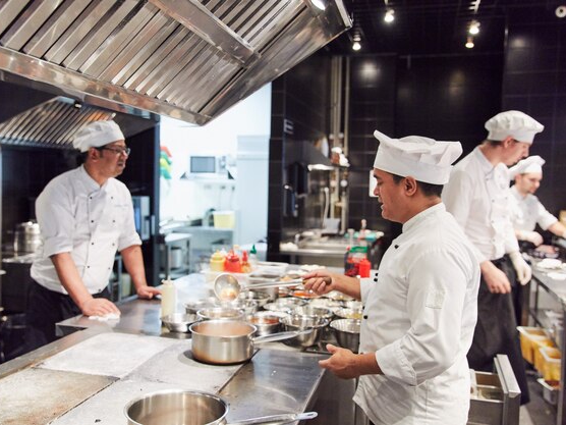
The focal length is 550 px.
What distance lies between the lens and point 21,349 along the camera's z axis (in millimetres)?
2707

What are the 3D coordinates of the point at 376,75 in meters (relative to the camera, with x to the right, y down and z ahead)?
(1.38, -2.03, 8.28)

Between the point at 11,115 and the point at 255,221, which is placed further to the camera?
the point at 255,221

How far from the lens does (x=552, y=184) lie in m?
6.44

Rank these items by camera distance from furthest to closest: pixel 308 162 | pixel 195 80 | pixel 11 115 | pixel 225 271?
pixel 308 162 → pixel 11 115 → pixel 225 271 → pixel 195 80

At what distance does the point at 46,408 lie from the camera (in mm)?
1531

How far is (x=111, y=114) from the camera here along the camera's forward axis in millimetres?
5653

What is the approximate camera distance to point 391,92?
8.24m

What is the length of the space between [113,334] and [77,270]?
643 mm

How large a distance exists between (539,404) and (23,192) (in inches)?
199

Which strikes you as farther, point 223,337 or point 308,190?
point 308,190

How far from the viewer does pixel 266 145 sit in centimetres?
663

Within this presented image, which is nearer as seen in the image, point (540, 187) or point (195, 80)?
point (195, 80)

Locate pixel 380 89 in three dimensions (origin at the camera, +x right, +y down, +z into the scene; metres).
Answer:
(1.44, -1.83, 8.27)

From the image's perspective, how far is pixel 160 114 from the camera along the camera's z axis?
244 centimetres

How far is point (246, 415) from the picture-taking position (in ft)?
5.04

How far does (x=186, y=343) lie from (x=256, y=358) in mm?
313

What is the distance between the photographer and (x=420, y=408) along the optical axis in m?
1.75

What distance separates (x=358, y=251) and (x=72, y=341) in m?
2.53

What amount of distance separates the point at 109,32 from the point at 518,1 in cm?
584

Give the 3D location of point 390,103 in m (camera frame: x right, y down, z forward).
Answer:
(1.59, -1.61, 8.25)

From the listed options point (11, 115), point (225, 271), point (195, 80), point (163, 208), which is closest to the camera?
point (195, 80)

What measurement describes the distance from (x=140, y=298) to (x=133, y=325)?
24.2 inches
